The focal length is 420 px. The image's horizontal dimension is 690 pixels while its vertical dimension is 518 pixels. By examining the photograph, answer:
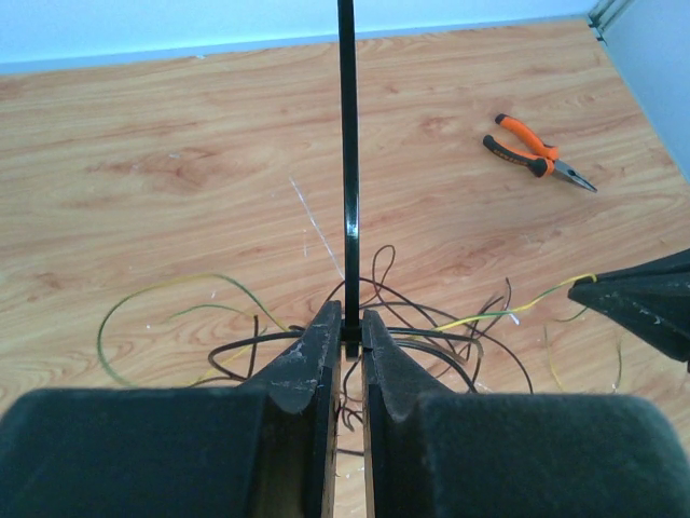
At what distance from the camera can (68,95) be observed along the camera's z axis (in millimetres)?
448

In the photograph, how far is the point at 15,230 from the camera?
0.390 metres

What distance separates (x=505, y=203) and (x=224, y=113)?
35.4 cm

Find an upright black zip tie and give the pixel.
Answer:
(347, 130)

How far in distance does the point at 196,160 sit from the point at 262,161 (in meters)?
0.070

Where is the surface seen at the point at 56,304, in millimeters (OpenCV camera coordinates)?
(-267, 38, 376)

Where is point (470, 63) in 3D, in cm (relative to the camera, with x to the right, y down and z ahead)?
(17.0, -28.6, 59.9)

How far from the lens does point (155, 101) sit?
0.468 m

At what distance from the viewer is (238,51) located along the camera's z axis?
0.517 m

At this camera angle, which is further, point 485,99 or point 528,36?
point 528,36

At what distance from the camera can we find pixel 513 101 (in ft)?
1.937

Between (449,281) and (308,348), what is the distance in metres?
0.385

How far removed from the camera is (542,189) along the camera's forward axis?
1.796ft

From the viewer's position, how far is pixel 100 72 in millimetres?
466

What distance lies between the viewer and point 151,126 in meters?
0.456

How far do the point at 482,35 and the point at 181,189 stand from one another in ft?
1.618

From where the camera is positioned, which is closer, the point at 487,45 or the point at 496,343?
the point at 496,343
